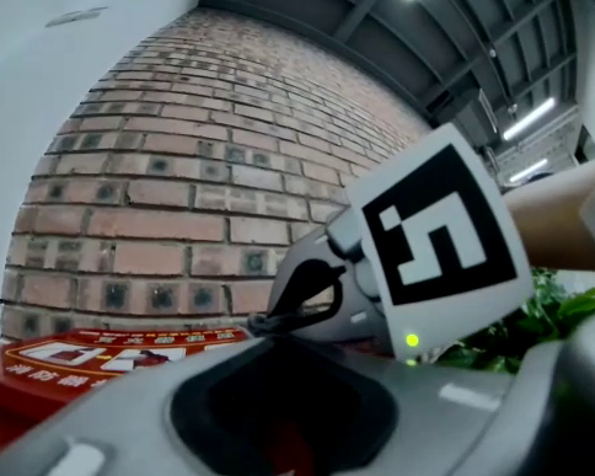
Q: Distance of the surface at (214, 197) from the lens (inches)?
A: 13
Q: Less than 10 inches between the lens and the surface at (331, 169)?
A: No.
Q: Depth to the surface at (193, 258), please. (in inches)
A: 10
Q: the depth at the surface at (161, 309) (inches)?
A: 9
Q: How far does the surface at (137, 132) lie from the point of view of this shot (inches)?
A: 11
Q: The surface at (193, 258) and the surface at (331, 169): distance (inches)?
A: 17
Q: How far from the camera would you say the surface at (402, 124) is (inches)?
A: 47
Q: Distance of the surface at (230, 331) from the lens (inches)?
A: 9
